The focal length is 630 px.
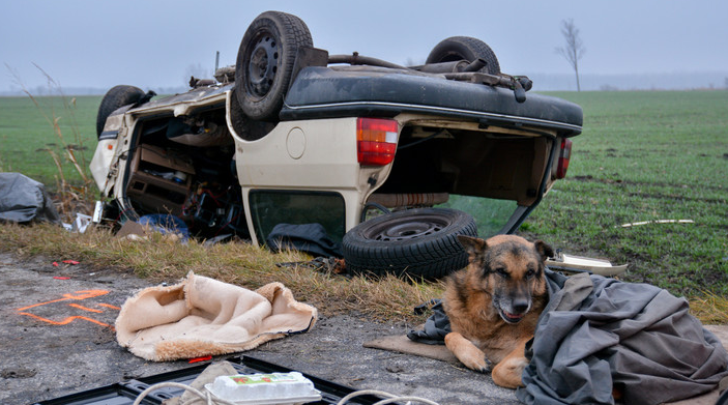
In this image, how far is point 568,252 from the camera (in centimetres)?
783

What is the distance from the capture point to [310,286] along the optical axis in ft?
14.9

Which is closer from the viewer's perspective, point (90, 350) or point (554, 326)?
point (554, 326)

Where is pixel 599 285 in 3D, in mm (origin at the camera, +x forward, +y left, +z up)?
(3156, -1181, -416)

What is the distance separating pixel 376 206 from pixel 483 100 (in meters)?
1.24

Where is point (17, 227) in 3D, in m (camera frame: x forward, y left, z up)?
(7.59, 4.14, -0.30)

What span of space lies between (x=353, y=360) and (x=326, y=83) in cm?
248

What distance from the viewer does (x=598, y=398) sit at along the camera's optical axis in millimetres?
2452

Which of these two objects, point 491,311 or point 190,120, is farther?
point 190,120

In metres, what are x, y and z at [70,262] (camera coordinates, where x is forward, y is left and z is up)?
(5.88, 2.71, -0.56)

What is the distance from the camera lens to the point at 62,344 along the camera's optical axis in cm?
346

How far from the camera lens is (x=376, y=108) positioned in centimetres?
470

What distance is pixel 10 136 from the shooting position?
27535 millimetres

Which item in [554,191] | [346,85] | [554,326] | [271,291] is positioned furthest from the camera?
[554,191]

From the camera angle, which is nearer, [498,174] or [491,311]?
[491,311]

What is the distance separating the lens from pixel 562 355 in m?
2.64

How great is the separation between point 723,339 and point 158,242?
492 cm

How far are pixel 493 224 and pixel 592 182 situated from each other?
975 cm

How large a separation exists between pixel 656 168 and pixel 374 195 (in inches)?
539

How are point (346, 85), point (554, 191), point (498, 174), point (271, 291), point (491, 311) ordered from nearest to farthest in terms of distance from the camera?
1. point (491, 311)
2. point (271, 291)
3. point (346, 85)
4. point (498, 174)
5. point (554, 191)

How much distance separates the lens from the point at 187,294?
3.90 meters

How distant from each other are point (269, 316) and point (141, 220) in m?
4.25

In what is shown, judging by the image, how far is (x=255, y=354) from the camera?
336cm
